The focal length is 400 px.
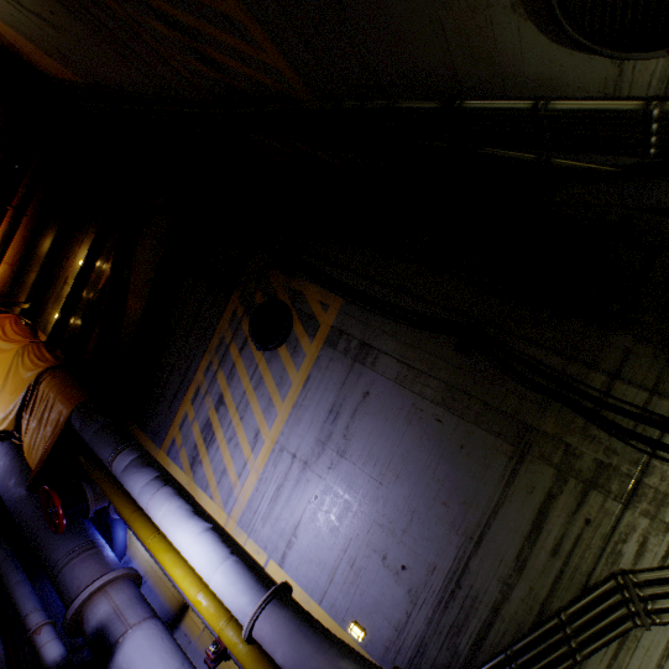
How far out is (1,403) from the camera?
728cm

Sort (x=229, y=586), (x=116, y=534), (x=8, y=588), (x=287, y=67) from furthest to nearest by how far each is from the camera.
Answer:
(x=116, y=534), (x=8, y=588), (x=229, y=586), (x=287, y=67)

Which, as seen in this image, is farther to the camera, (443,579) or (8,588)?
(8,588)

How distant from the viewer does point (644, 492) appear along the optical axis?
3.59 meters

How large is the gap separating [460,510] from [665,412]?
7.42ft

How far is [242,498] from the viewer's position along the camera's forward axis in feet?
19.3

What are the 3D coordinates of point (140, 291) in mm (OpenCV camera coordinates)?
(-3889, -855, 8175)

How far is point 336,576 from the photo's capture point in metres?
4.93

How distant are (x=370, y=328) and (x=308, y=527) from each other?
278 cm

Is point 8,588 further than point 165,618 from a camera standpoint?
No

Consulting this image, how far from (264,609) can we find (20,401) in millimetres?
5733

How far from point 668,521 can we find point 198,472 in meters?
6.02

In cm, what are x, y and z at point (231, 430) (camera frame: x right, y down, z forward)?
(-159, 152, 625)

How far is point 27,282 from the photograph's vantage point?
29.6 ft

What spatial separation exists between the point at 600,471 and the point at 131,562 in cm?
705

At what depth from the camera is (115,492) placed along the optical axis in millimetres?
5681

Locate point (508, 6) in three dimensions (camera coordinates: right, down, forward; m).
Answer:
(0.91, -1.70, 2.03)

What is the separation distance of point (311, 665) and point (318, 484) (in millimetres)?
1979

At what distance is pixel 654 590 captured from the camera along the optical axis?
3360mm

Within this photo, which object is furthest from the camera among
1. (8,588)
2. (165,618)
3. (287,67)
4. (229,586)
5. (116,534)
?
(116,534)

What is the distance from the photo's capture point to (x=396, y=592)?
4531 millimetres

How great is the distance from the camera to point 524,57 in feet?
7.45

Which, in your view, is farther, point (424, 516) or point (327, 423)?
point (327, 423)
